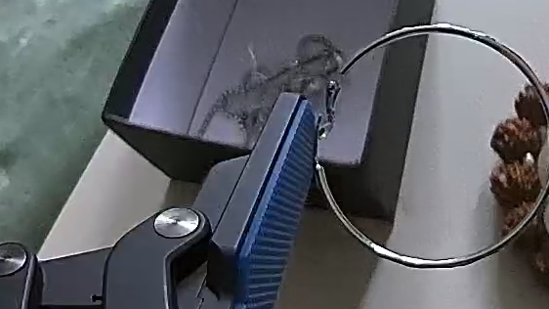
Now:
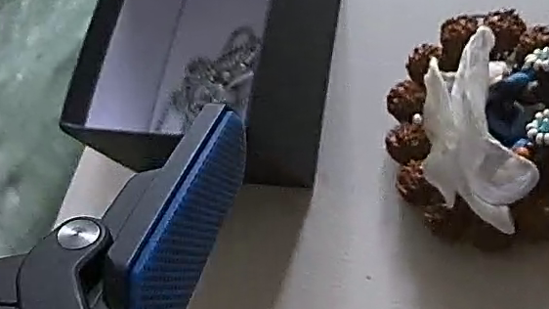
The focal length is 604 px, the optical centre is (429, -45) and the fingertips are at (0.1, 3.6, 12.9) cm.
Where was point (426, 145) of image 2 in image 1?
[538, 187]
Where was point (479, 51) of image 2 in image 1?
out of view
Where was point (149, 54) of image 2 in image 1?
[198, 46]
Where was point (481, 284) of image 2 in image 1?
out of view
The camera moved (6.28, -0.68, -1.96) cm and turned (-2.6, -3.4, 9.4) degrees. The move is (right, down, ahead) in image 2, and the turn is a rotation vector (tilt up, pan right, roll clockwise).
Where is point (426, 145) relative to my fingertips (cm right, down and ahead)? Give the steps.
Match in image 1: (538, 187)
Lens distortion: significant, but it mostly cancels in the depth
Corrected for the turn = (538, 187) rotated by (2.6, 3.4, -9.4) degrees = (608, 136)
Parallax in x = 608 − 426 = 182 px
Pixels from centre = 608 − 429 = 179 px
Depth = (focal length × move right − pixels from centre × move ahead) / parallax = (604 × 6.28 − 179 × (-1.96)) / 182 = (3793.12 − (-350.84)) / 182 = 4143.96 / 182 = 22.8 cm
Right of the camera ≈ -0.1 cm
Down from the camera ≈ 7.4 cm
From the fingertips = (right, down, depth) − fingertips = (-0.1, 7.4, 22.8) − (0.1, 3.6, 12.9) = (-0.2, 3.8, 9.9) cm
Is that point where the fingertips would close? no
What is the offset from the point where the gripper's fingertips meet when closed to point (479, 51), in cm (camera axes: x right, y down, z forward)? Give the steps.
Match in image 1: out of view, so can't triangulate
Depth by eye ≈ 20.2 cm
Right of the camera = (x − centre x) × depth / focal length = (479 − 429) × 20.2 / 604 = 1.7 cm
Down from the camera = (y − centre y) × depth / focal length = (51 − (-45)) × 20.2 / 604 = 3.2 cm
From the fingertips = (right, down, depth) − fingertips = (1.7, 3.2, 20.2) − (0.1, 3.6, 12.9) = (1.6, -0.4, 7.3) cm
Is that point where the fingertips would close? no
